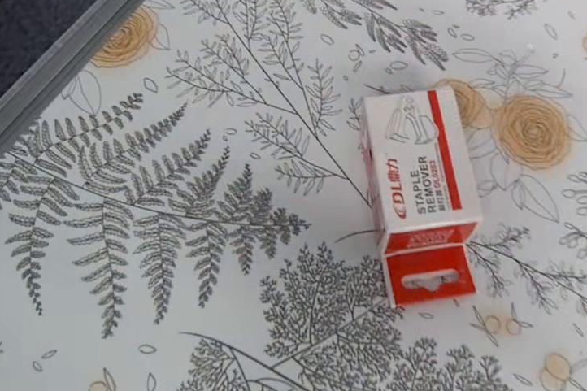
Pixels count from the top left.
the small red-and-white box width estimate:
1.7 inches
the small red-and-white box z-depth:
9.1 inches
